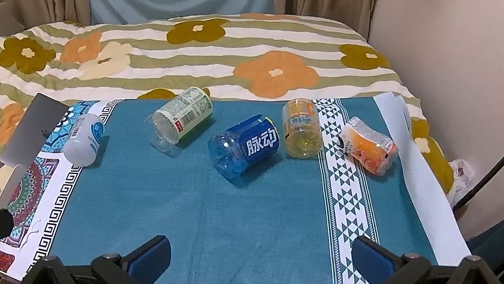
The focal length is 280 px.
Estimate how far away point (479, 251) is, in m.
0.355
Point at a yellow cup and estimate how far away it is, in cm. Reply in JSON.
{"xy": [301, 128], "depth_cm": 39.3}
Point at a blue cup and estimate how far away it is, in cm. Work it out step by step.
Position in the image: (245, 150)
Edges: (213, 165), (278, 133)
Size in the image = sqrt((278 - 213)^2 + (165 - 133)^2) = 72 px
Actual size ≈ 10.3 cm
Distance from the camera = focal length * actual size / size in the image = 280 * 10.3 / 72 = 40.1 cm
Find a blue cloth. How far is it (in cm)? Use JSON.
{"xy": [255, 211], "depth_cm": 37.0}
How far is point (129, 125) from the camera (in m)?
0.472
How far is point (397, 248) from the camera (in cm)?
33.3
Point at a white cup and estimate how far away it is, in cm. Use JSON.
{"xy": [83, 141], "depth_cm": 37.6}
